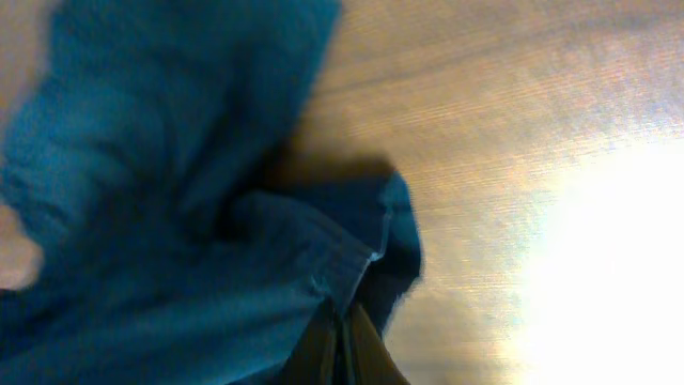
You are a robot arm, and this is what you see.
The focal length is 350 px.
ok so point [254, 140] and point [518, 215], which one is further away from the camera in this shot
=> point [254, 140]
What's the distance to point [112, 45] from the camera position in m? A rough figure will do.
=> 0.33 metres
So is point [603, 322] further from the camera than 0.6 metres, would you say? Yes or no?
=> no
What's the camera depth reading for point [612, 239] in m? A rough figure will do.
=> 0.25 metres
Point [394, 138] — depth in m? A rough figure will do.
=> 0.29 metres
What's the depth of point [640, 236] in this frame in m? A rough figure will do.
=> 0.25 metres
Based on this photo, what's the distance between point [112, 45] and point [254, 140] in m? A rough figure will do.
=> 0.17 metres
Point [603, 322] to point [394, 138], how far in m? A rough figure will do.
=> 0.22 metres
